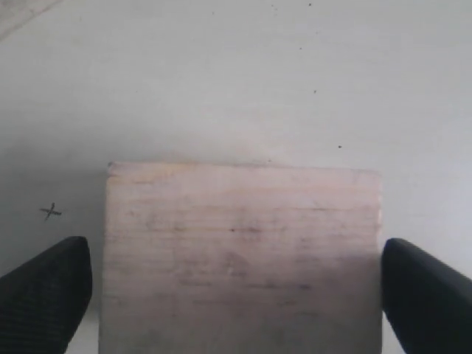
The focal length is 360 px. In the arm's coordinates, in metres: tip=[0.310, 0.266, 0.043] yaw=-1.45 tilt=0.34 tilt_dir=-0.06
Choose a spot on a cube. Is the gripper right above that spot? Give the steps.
Cube: pixel (243, 251)
Where the gripper would land: (239, 264)
Gap right in the image ≈ -0.001 m
Gap up in the image ≈ 0.008 m
Image right, in the arm's axes = (cos(yaw), sin(yaw)) = (cos(-1.45), sin(-1.45)) = (0.121, -0.993)
Image up, in the arm's axes = (-sin(yaw), cos(yaw)) = (0.993, 0.121)
Move = gap right · image right + gap up · image up = -0.001 · (0.121, -0.993) + 0.008 · (0.993, 0.121) = (0.008, 0.002) m
Goal = tip + move = (0.310, 0.266) + (0.008, 0.002) = (0.318, 0.268) m
Distance to move = √(0.008² + 0.002²) = 0.008 m
Lined up (within 0.02 m)? 0.008 < 0.02, so yes
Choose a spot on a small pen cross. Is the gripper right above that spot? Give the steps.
Small pen cross: pixel (51, 212)
Where the gripper would land: (239, 264)
Gap right in the image ≈ -0.086 m
Gap up in the image ≈ 0.006 m
Image right, in the arm's axes = (cos(yaw), sin(yaw)) = (cos(-1.45), sin(-1.45)) = (0.121, -0.993)
Image up, in the arm's axes = (-sin(yaw), cos(yaw)) = (0.993, 0.121)
Move = gap right · image right + gap up · image up = -0.086 · (0.121, -0.993) + 0.006 · (0.993, 0.121) = (-0.004, 0.086) m
Goal = tip + move = (0.310, 0.266) + (-0.004, 0.086) = (0.306, 0.352) m
Distance to move = √((-0.004)² + 0.086²) = 0.086 m
Lined up (within 0.02 m)? 0.086 ≥ 0.02, so no
